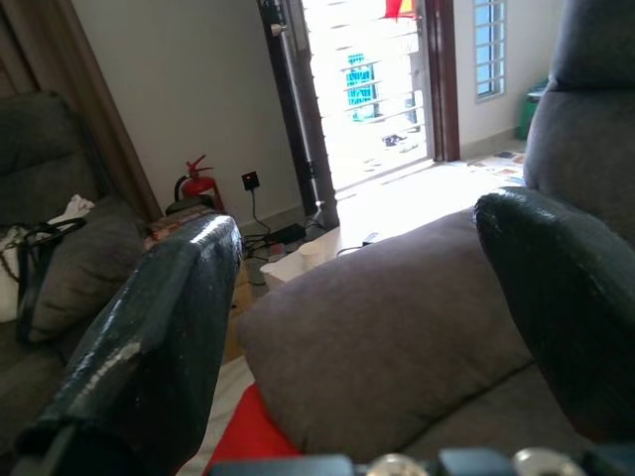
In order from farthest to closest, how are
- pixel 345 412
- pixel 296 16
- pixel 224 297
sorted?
pixel 296 16
pixel 345 412
pixel 224 297

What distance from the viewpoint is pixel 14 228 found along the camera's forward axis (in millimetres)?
1053

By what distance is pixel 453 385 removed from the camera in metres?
0.488

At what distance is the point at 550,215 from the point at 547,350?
0.026 m

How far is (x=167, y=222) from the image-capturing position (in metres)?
1.273

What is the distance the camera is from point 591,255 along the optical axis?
64 mm

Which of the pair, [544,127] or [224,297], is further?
[544,127]

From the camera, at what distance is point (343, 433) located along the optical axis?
0.441 m

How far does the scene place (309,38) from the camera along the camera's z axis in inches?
41.81

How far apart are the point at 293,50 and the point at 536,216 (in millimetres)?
1113

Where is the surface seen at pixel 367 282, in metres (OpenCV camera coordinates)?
(0.069, 0.064, 0.548)

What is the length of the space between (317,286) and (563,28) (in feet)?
2.104

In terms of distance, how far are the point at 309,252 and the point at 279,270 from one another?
9.8 centimetres

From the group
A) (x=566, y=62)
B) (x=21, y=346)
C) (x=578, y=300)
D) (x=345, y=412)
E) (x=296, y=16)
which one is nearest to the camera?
(x=578, y=300)

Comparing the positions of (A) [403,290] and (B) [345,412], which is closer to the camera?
(B) [345,412]

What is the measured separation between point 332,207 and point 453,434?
0.840 m

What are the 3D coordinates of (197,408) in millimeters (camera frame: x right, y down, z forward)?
(-21, 31, 71)

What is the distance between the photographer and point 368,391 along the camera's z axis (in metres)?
0.457

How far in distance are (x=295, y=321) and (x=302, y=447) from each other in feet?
0.474

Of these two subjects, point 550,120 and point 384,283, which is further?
point 550,120

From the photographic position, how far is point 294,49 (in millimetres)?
1063

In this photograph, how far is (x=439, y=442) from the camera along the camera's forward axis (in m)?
0.460

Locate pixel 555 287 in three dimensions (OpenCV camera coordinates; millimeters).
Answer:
(43, 9, 71)
